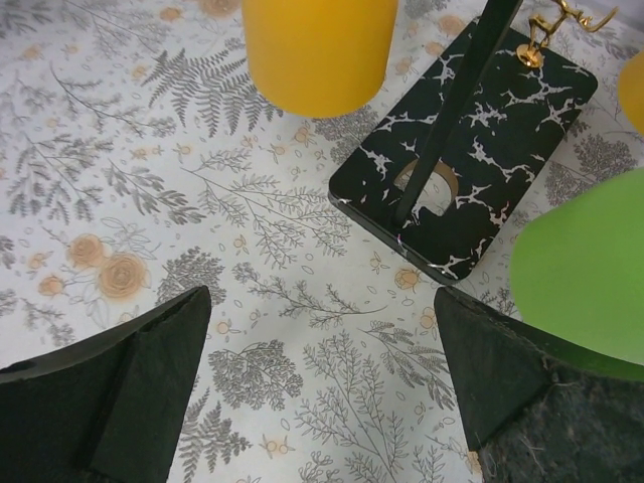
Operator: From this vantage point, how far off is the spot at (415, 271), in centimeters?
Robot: 33.3cm
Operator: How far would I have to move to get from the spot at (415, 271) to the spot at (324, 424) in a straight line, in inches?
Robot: 5.6in
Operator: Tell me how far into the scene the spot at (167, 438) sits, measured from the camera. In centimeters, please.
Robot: 11.1cm
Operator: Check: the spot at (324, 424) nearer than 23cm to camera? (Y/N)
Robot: N
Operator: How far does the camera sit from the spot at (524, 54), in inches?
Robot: 15.1in
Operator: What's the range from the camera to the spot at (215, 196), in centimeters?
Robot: 35.2cm
